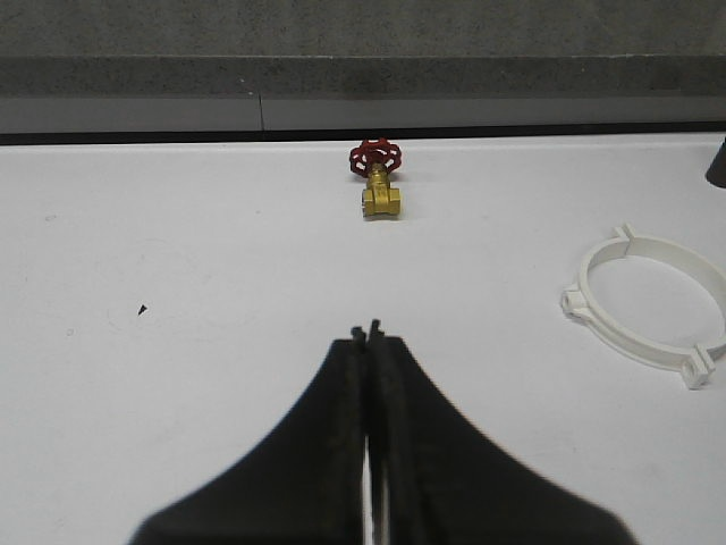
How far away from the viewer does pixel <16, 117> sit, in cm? 57.0 centimetres
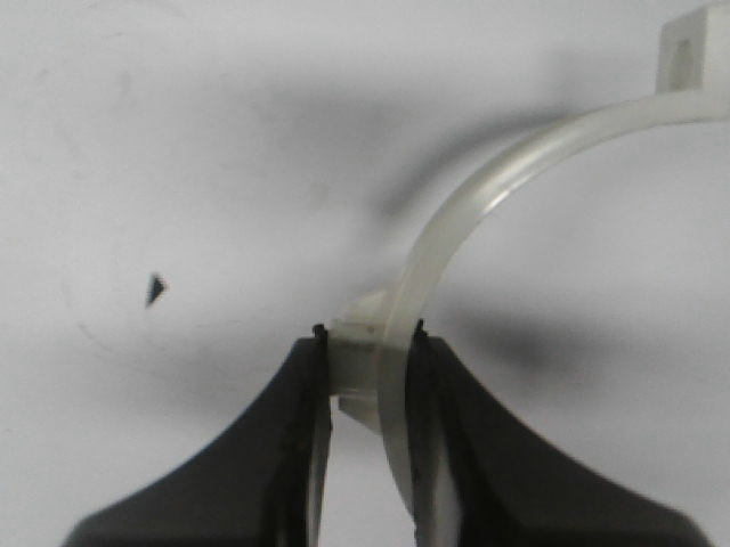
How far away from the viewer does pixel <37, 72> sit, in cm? 15.2 centimetres
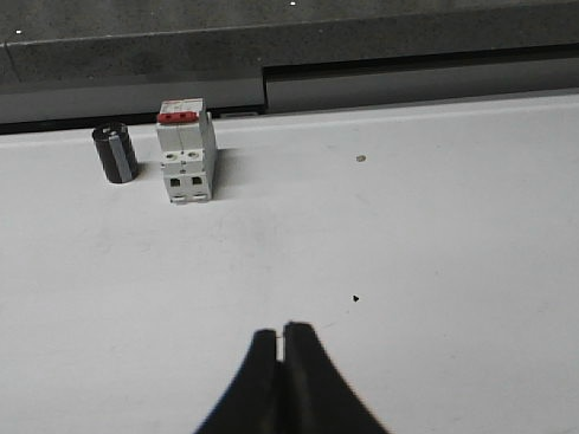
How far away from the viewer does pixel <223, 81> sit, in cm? 57.1 centimetres
